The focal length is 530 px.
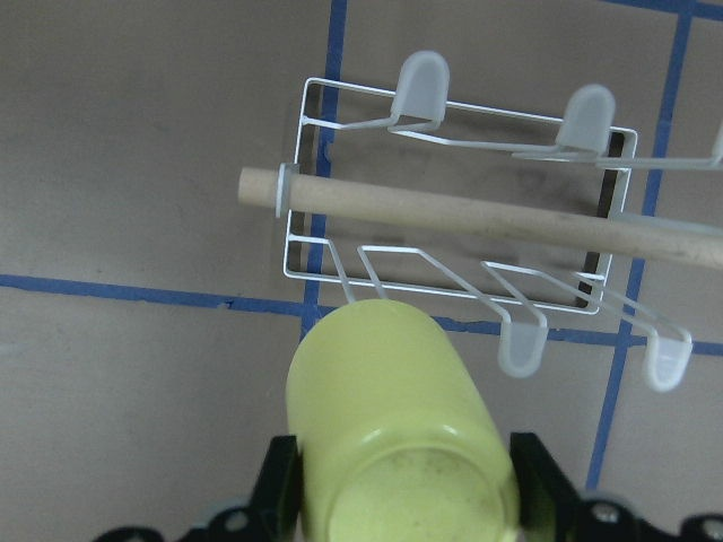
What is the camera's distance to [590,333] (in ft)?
1.30

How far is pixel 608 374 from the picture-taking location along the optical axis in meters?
0.40

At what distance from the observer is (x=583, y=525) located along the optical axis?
0.10m

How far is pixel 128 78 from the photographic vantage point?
337 mm

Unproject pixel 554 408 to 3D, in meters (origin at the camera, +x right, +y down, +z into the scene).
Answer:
(0.147, 0.106, 0.405)

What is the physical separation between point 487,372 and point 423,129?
18.4 centimetres

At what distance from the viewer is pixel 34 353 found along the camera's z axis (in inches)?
14.46

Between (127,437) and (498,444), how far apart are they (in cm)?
33.3

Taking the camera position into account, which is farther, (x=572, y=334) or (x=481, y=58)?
(x=572, y=334)

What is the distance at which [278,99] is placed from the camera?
1.137ft

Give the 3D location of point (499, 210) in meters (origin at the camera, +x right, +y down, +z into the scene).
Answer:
(0.051, -0.023, 0.198)

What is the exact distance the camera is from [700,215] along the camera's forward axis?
384 mm

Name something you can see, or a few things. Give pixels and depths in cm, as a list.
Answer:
- cup (391, 407): 13.3 cm
- wooden dowel (508, 213): 19.8 cm

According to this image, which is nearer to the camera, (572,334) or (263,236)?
(263,236)

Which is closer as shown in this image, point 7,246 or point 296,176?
point 296,176

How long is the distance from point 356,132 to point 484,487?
269 millimetres

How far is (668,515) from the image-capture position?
1.413 ft

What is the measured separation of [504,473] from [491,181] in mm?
266
